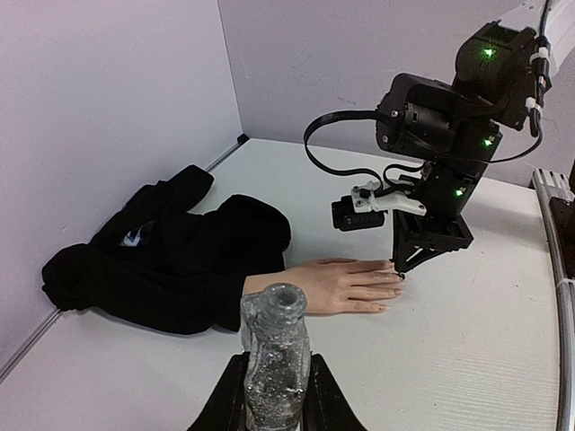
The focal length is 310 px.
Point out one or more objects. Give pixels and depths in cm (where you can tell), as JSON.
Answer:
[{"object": "clear glittery bottle", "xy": [274, 346]}, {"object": "black sleeve", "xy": [180, 260], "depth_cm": 40.1}]

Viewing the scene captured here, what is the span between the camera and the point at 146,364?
335 millimetres

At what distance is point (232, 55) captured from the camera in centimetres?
70.4

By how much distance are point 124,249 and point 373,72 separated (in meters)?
0.590

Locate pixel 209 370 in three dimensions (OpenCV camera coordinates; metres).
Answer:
(-0.083, 0.192, 0.324)

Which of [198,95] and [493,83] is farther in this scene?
[198,95]

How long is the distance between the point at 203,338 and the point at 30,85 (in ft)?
1.479

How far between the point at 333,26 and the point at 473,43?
0.417m

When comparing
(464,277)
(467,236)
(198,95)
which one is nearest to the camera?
(467,236)

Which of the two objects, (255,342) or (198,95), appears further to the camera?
(198,95)

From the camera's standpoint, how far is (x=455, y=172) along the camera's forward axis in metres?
0.257

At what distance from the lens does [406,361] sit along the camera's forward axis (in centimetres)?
29.8

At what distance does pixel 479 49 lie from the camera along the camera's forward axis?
0.661ft

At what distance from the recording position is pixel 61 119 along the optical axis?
39.4 cm

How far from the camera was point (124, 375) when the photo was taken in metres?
0.321

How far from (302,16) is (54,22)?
48.3cm

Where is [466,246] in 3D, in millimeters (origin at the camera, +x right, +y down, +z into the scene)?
(193, 38, 275)

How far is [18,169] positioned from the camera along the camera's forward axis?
0.346m
